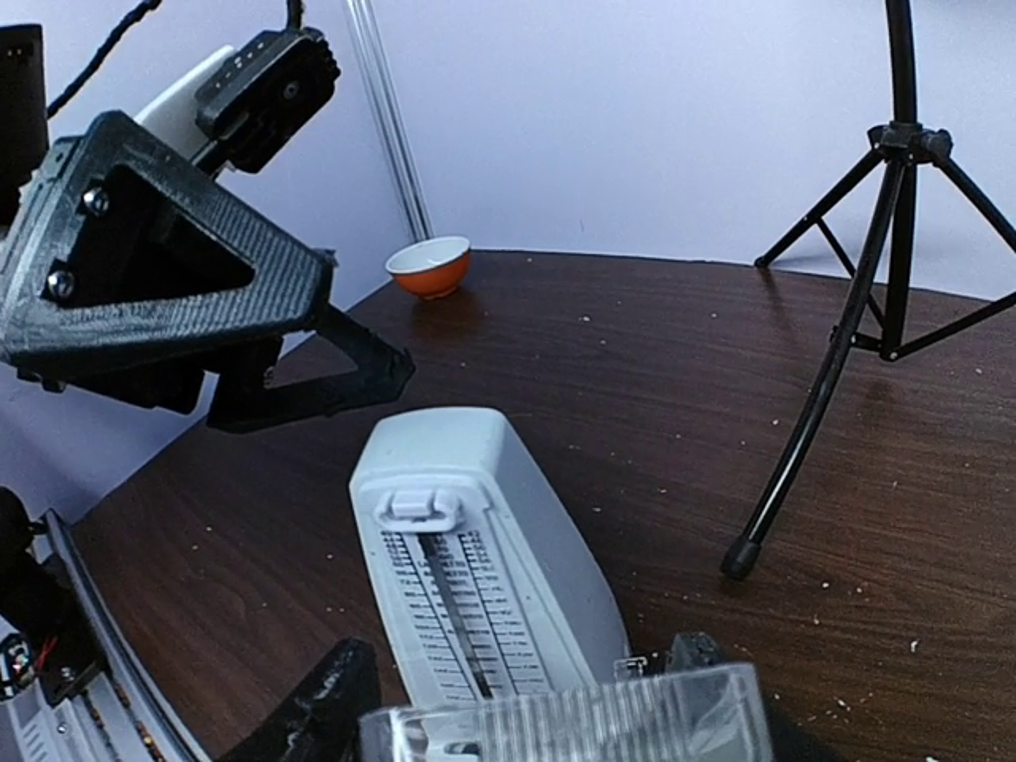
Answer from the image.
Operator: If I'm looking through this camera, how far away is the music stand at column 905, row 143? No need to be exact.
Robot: 274 mm
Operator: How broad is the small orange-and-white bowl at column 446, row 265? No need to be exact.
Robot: 100 mm
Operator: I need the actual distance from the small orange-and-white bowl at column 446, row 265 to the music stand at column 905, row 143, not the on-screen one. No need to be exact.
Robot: 526 mm
